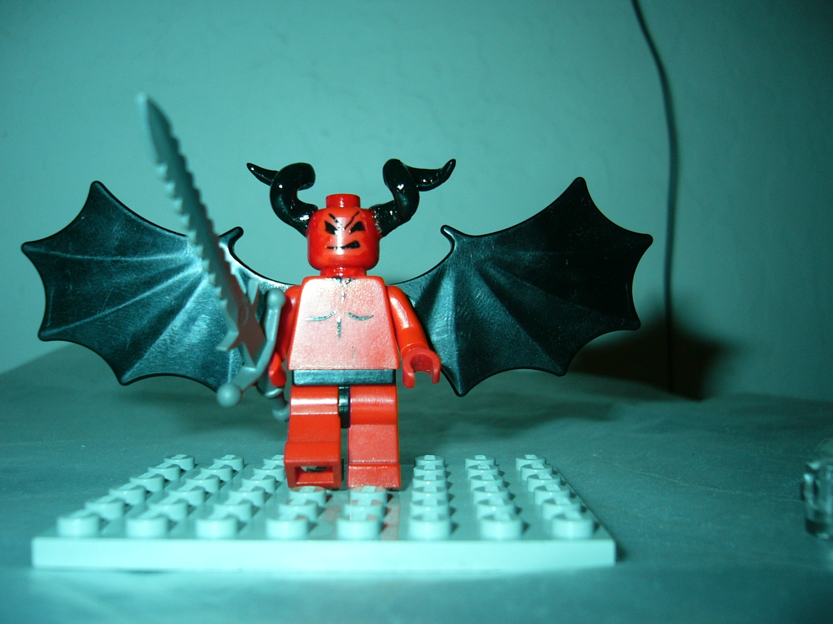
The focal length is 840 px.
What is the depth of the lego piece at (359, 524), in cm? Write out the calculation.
Opposite edges: (32, 539), (612, 539)
Actual size ≈ 7.8 cm
Size in pixels = 612 − 32 = 580 px
Depth = focal length × actual size ÷ size in pixels = 840 × 7.8 ÷ 580 = 11.3 cm
